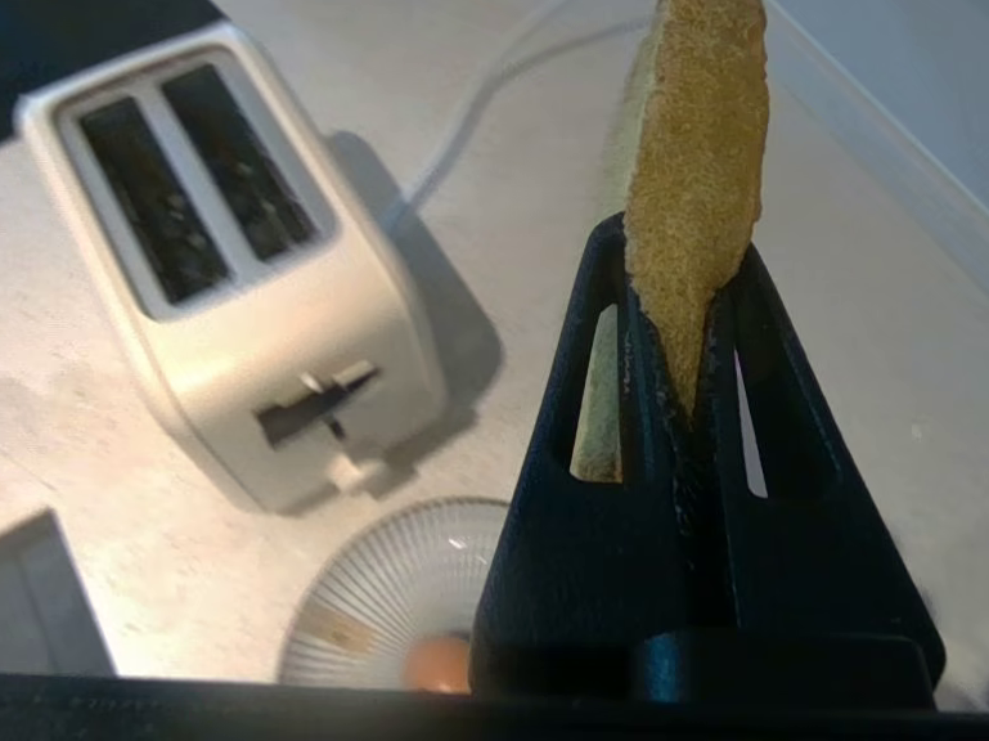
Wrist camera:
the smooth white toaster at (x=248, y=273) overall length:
10 inches.
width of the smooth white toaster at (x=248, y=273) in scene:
5 inches.
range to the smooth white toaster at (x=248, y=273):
15 inches.
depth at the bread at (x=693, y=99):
5 inches.
